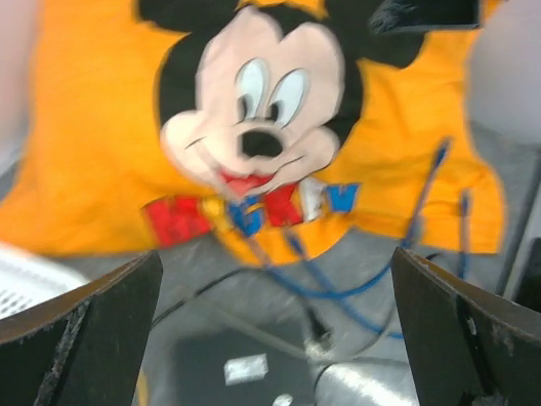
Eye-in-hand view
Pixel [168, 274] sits 21.4 in from the camera.
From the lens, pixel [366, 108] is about 20.2 in away.
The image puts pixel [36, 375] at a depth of 2.9 in.
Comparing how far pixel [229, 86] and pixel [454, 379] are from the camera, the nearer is pixel [454, 379].
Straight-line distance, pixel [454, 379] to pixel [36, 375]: 3.6 in.
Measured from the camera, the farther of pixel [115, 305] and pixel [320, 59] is pixel [320, 59].
